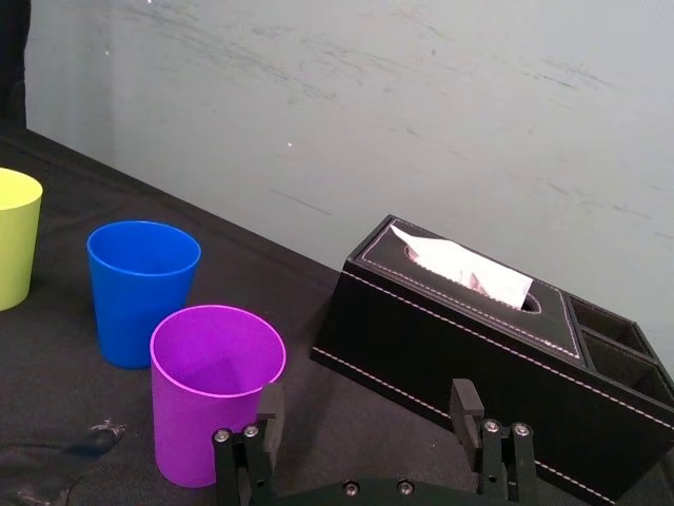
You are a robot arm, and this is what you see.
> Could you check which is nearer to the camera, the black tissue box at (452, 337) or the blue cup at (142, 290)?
the blue cup
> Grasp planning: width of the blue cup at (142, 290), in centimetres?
roughly 5.4 centimetres
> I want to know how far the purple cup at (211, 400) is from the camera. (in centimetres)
roughly 17.3 centimetres
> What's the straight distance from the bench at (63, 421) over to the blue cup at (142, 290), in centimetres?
roughly 8.3 centimetres
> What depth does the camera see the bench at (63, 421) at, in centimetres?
roughly 22.7 centimetres
